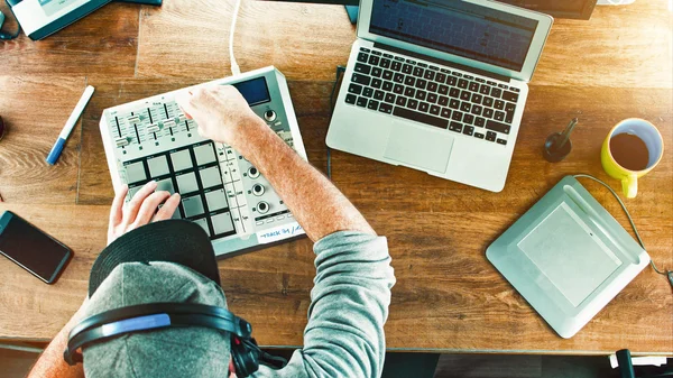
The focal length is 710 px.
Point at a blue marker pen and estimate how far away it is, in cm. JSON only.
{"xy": [70, 126], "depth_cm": 116.8}
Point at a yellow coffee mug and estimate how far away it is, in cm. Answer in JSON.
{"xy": [626, 149], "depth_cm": 114.6}
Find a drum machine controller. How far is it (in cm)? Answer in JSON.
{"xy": [205, 163], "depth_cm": 112.3}
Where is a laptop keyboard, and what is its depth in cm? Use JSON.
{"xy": [433, 94], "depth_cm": 115.7}
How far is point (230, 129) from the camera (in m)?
1.096
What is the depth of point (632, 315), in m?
1.131
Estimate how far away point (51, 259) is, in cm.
112.8
